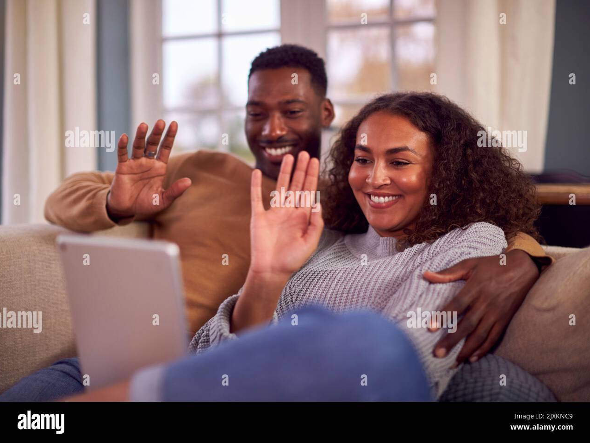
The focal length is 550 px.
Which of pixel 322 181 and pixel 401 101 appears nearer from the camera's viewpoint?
pixel 401 101

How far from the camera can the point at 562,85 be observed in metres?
2.36

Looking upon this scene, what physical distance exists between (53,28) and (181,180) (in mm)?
1809

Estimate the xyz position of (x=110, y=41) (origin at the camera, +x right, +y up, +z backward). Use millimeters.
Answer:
(-969, 949, -2885)

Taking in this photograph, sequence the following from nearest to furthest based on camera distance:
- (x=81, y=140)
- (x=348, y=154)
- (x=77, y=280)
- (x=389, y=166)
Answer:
(x=77, y=280), (x=389, y=166), (x=348, y=154), (x=81, y=140)

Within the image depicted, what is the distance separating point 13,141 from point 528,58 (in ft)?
8.06

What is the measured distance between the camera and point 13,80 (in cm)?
277

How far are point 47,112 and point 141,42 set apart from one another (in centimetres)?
62

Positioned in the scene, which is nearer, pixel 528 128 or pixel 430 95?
pixel 430 95

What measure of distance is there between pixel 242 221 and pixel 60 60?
5.98ft

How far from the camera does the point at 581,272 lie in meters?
1.01

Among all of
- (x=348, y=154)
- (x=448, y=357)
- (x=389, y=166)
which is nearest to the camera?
(x=448, y=357)

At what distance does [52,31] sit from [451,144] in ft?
7.55

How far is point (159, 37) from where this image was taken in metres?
2.99

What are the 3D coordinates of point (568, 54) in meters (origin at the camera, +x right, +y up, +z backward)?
(1.16, 0.71, -2.34)

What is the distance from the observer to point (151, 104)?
3014 mm

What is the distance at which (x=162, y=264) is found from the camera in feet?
2.24

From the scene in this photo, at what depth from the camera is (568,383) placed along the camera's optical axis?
0.99 m

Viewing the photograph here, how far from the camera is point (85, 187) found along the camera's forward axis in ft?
5.26

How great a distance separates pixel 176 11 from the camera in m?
2.97

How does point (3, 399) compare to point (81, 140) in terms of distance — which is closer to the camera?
point (3, 399)

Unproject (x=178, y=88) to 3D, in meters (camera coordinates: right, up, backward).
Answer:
(-0.63, 0.73, -2.99)

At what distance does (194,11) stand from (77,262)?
8.15 ft
